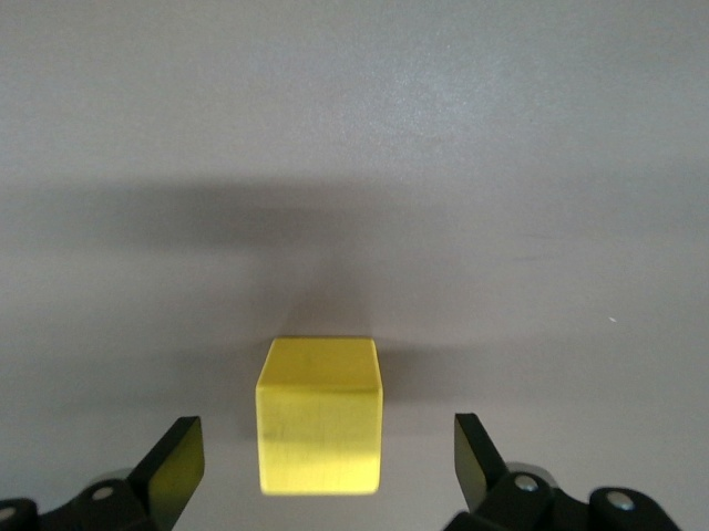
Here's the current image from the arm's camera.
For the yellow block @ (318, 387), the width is 4.7 cm.
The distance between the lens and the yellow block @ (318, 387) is 16.3 cm.
